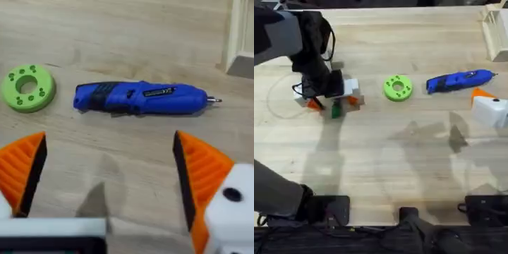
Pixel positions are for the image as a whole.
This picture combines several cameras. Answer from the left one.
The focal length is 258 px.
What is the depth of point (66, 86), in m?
0.453
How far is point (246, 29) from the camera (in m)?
0.429
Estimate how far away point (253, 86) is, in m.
0.426
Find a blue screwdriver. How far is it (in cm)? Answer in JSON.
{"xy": [141, 97], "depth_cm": 38.7}
